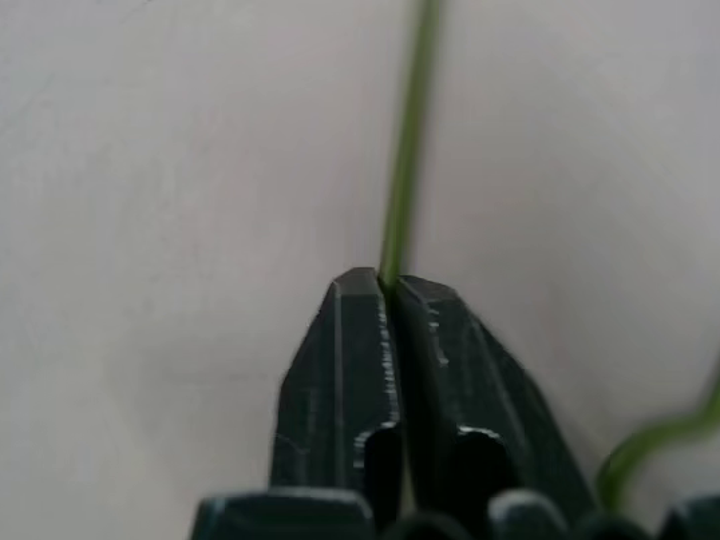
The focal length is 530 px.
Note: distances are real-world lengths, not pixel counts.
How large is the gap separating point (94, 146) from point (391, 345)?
7.9cm

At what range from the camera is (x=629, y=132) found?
104mm

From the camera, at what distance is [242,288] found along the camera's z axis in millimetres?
105

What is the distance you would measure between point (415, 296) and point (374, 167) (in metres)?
0.035

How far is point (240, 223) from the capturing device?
0.106m

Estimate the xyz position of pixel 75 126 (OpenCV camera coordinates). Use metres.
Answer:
(-0.060, -0.030, 0.109)

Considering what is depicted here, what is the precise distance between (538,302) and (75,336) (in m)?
0.091

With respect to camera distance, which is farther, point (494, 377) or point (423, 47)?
point (423, 47)

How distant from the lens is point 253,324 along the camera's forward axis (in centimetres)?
10.4

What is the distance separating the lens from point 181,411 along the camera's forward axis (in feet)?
0.333

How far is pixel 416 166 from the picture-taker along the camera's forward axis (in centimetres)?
10.4

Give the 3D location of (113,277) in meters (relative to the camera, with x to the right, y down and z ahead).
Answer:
(-0.050, 0.001, 0.105)

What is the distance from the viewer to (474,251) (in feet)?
0.341

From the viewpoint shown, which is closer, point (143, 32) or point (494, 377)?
point (494, 377)

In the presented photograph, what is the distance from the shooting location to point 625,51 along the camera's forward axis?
0.341ft

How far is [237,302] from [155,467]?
35 mm

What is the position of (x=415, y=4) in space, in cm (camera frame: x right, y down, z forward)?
(1.1, -5.3, 10.4)

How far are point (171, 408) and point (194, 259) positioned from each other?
2.9 centimetres

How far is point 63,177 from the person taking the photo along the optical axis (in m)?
0.108

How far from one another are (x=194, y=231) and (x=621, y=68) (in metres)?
0.090

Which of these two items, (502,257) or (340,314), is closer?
(340,314)
